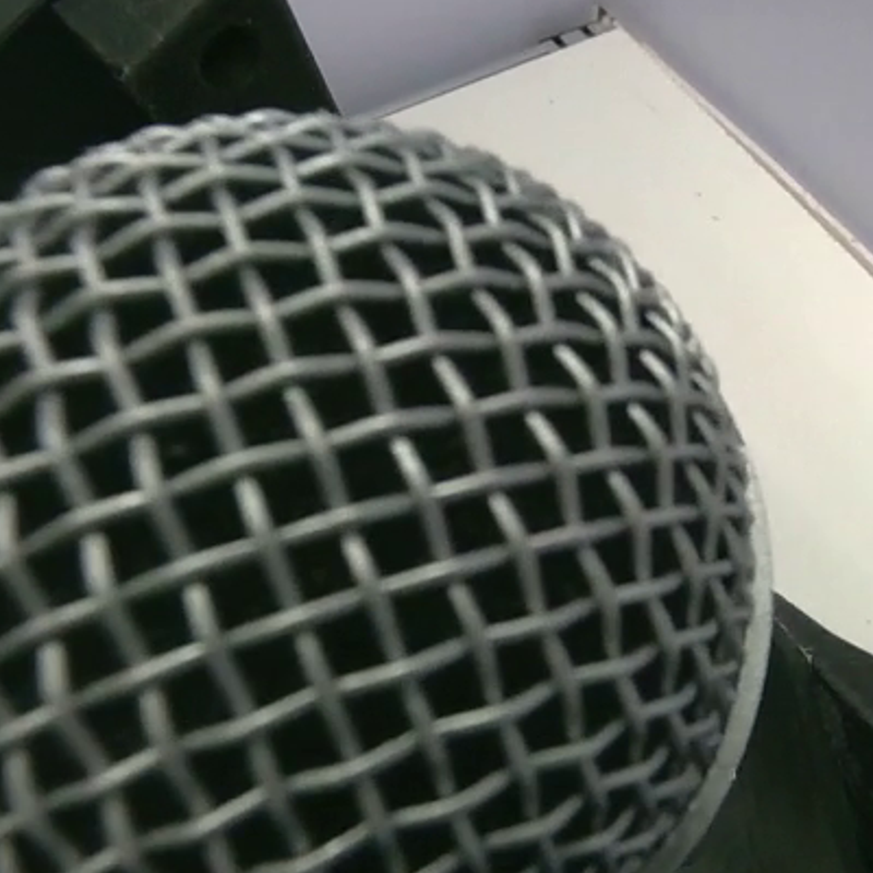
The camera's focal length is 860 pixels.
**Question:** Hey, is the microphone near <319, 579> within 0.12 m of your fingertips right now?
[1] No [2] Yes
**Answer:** [2] Yes

